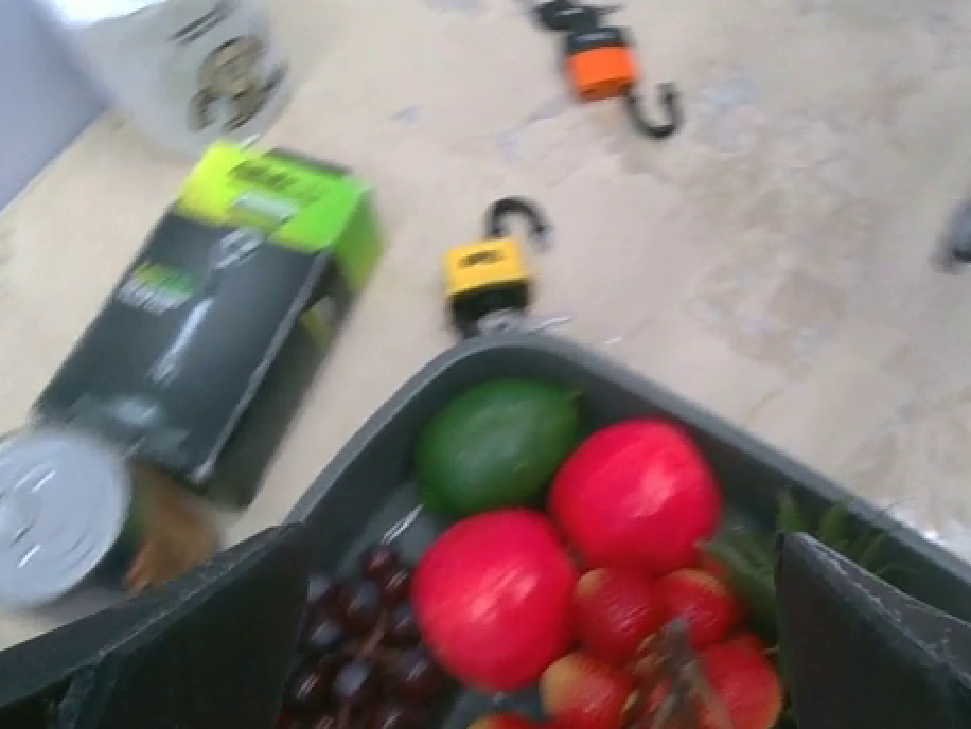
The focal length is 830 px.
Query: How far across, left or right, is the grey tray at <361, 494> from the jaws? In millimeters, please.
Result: left: 97
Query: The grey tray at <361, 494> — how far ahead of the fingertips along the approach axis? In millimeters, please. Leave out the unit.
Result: 156
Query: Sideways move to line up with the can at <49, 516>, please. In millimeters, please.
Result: left: 200
